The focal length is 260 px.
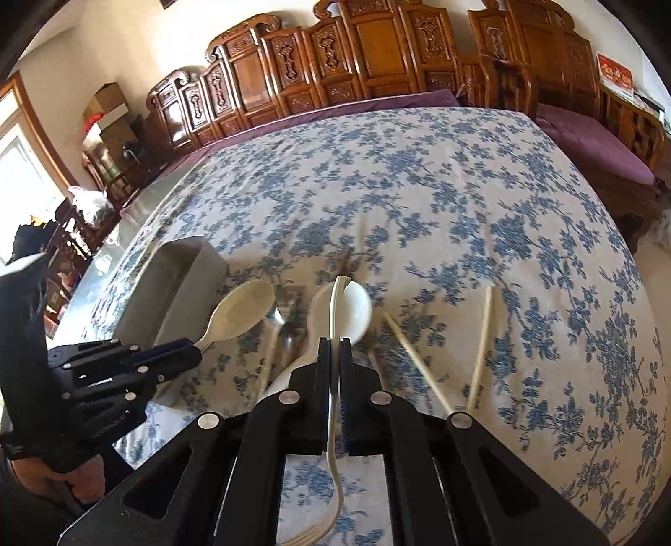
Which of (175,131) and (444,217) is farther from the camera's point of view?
(175,131)

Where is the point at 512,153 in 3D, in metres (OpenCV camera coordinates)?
(0.296, -0.216, 0.312)

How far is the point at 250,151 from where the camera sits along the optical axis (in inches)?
23.03

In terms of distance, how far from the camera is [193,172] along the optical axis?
65.8 cm

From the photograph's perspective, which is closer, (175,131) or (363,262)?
(363,262)

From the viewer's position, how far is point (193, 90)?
1.116m

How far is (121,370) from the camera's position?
4.96 inches

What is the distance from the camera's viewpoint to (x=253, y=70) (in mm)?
993

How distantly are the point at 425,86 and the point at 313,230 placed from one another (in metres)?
1.089

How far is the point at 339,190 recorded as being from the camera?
0.352 m

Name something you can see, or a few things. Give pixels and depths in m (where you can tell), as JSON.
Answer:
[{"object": "metal spoon", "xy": [279, 317], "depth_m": 0.245}, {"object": "white fork", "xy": [331, 442]}]

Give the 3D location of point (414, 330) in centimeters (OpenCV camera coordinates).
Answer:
(6.6, 3.9, 20.4)

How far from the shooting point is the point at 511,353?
0.540ft

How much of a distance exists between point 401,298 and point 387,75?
1183 millimetres

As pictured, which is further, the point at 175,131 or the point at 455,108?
the point at 175,131

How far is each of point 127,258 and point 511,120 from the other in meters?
0.949

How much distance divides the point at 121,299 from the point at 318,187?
1.414 feet

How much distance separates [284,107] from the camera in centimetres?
112.1
